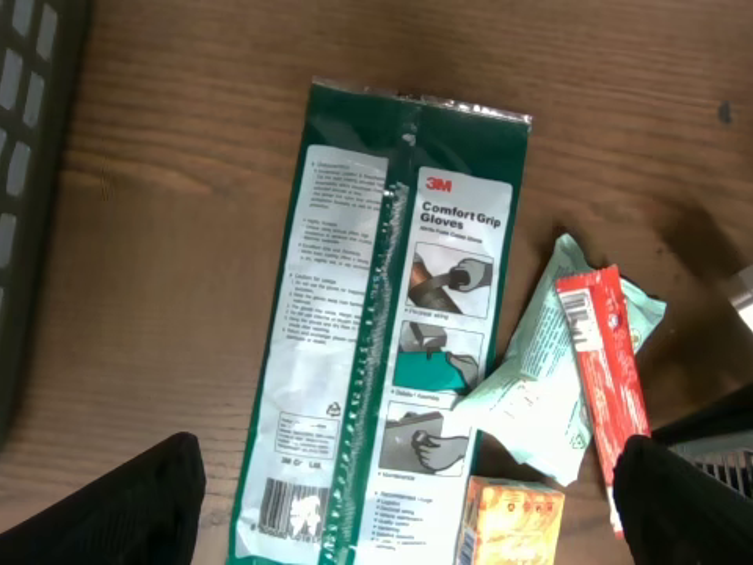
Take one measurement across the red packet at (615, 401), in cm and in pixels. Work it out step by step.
True size: about 3.0 cm
Opposite edges: (589, 408), (642, 395)
Size in pixels = sqrt((642 - 589)^2 + (408 - 395)^2) = 55 px
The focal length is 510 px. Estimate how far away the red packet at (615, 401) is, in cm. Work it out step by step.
Depth = focal length * true size / size in pixels = 510 * 3.0 / 55 = 27.8 cm
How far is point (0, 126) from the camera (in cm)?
23.2
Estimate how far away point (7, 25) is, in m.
0.228
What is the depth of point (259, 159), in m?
0.307
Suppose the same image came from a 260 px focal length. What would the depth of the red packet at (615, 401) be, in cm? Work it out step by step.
Depth = focal length * true size / size in pixels = 260 * 3.0 / 55 = 14.2 cm
